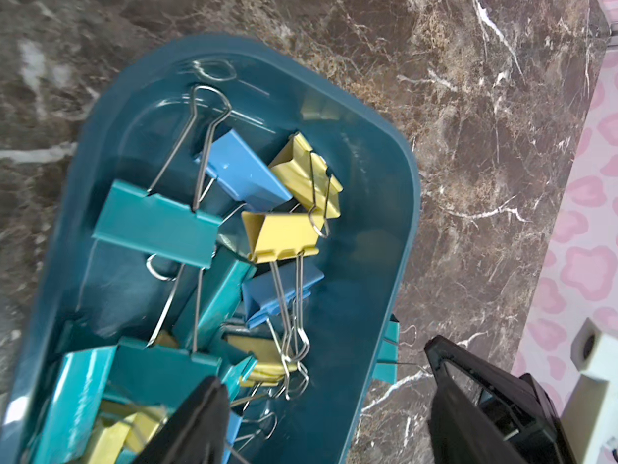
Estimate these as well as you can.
Please check if the fingers are aligned to the storage box at pixel x=408, y=197 within 0.91in. (Y/N)
Answer: N
Robot, how far forward along the approach axis is the storage box at pixel x=408, y=197 from your fingertips? I need it in inches. No need to be exact.
Answer: Roughly 4in
